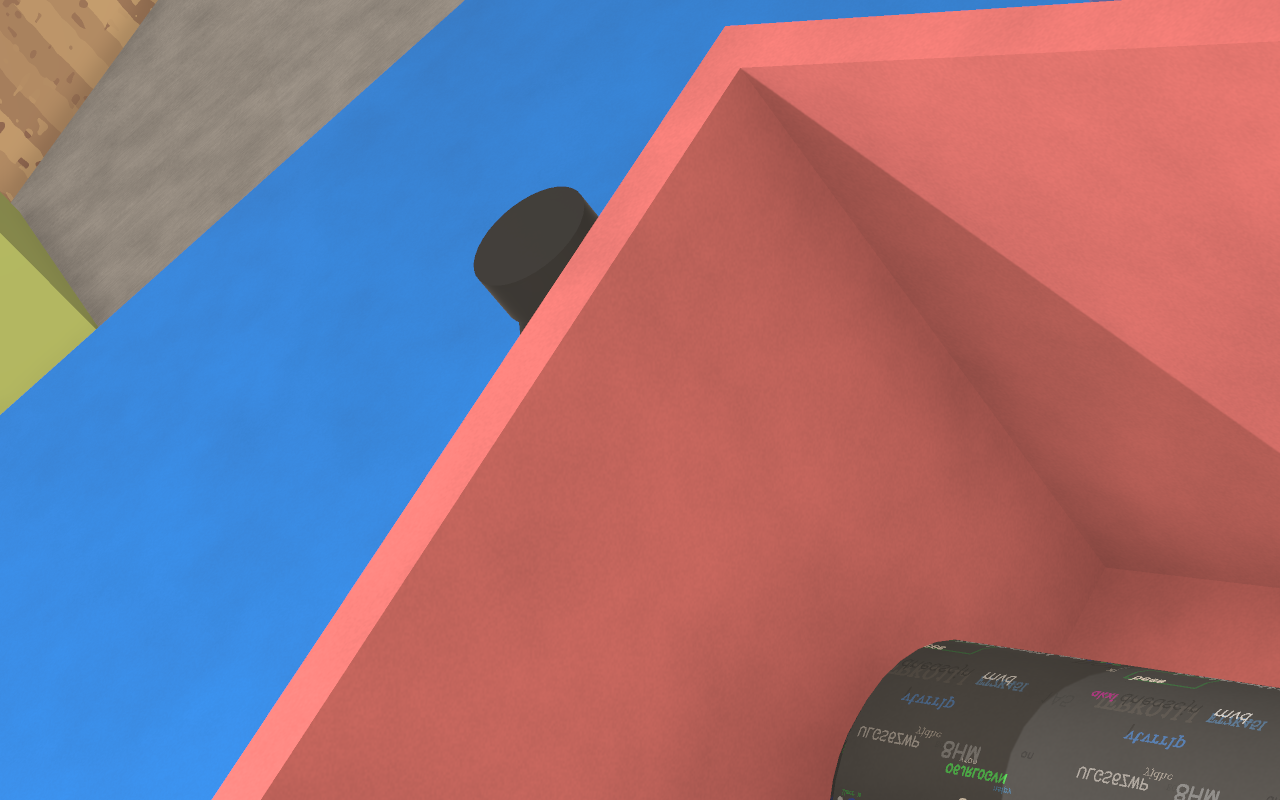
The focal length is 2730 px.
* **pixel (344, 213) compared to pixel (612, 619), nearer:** pixel (612, 619)
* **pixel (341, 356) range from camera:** 35.8 in
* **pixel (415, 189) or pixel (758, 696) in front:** pixel (758, 696)
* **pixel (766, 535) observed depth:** 22.1 in
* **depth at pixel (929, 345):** 23.4 in
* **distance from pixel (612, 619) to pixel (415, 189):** 17.5 in
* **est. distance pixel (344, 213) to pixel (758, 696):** 17.7 in
